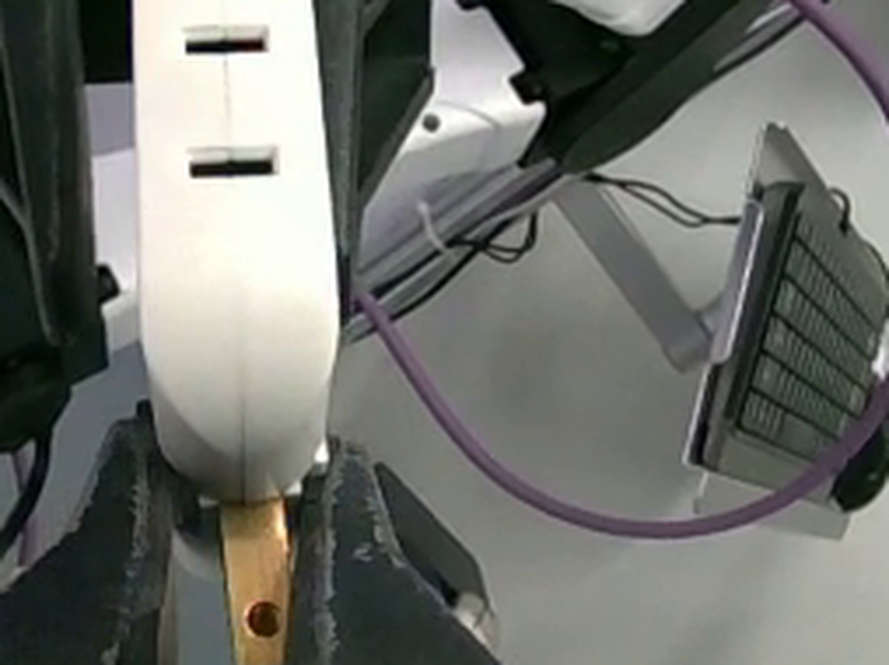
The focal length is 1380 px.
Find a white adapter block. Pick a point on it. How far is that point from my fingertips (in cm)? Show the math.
Where the fingertips would meet: at (262, 462), depth ~ 14.9 cm
White adapter block: at (232, 159), depth ~ 13.5 cm
Forward = object depth - fingertip depth = 13.5 - 14.9 = -1.4 cm
Right of the fingertips ~ -0.2 cm
Down from the fingertips ~ -3.1 cm
Total distance = sqrt(forward**2 + right**2 + down**2) = sqrt((-1.4)**2 + (-0.2)**2 + (-3.1)**2) = 3.4 cm
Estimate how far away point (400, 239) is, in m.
0.852
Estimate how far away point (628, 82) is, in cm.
53.2
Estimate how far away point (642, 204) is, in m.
0.868
